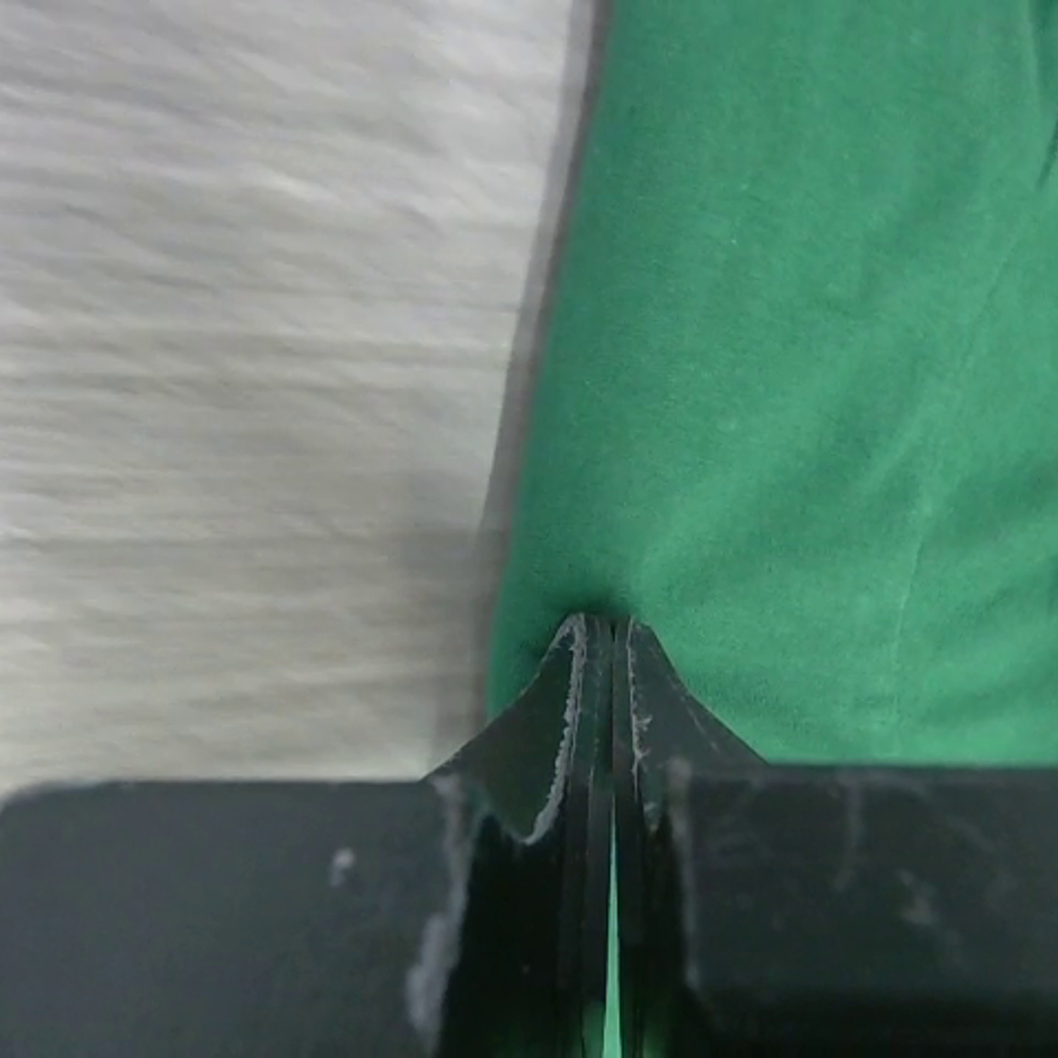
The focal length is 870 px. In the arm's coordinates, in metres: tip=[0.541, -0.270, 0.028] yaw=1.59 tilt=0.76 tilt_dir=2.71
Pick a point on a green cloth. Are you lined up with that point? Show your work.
Green cloth: pixel (937, 373)
Where the gripper would land, going straight down: (598, 631)
Gap right in the image ≈ 0.069 m
Gap up in the image ≈ 0.045 m
Image right, in the arm's axes = (cos(yaw), sin(yaw)) = (cos(1.59), sin(1.59)) = (-0.019, 1.000)
Image up, in the arm's axes = (-sin(yaw), cos(yaw)) = (-1.000, -0.019)
Move = gap right · image right + gap up · image up = 0.069 · (-0.019, 1.000) + 0.045 · (-1.000, -0.019) = (-0.046, 0.068) m
New position = tip + move = (0.541, -0.270) + (-0.046, 0.068) = (0.495, -0.202) m
Distance to move = √((-0.046)² + 0.068²) = 0.082 m
Lined up (within 0.02 m)? 0.082 ≥ 0.02, so no
